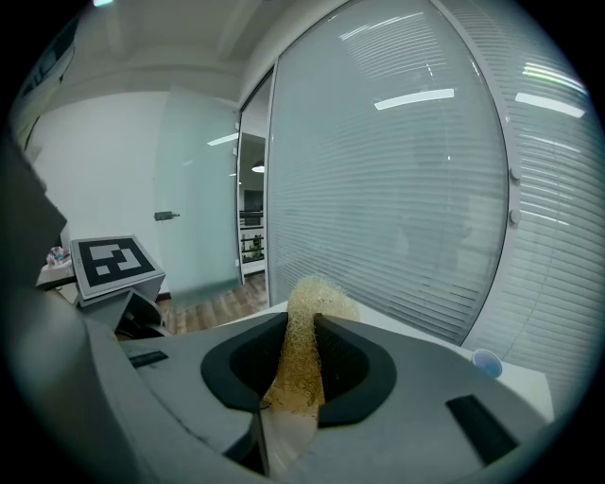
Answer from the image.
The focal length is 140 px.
What distance is the spot at pixel column 411, row 300 from the camera at? Report lengths in inches.
About 13.2 inches.
How far from the spot at pixel column 202, row 262 is the spot at pixel column 386, row 281? Report lengths in inches.
About 66.2 inches.
How far into the scene is the spot at pixel column 386, row 281, counting from the camera? Report lengths in inches.
About 15.6 inches.
Is it more than 100 inches from the camera to the spot at pixel column 202, row 262? Write 1 for yes and 0 for no.
0
i need the depth for the spot at pixel column 338, row 189
Report lengths in inches.
About 19.3 inches.
I'd like the distance from the camera to the spot at pixel column 183, row 304. Report lengths in inches.
About 47.6 inches.
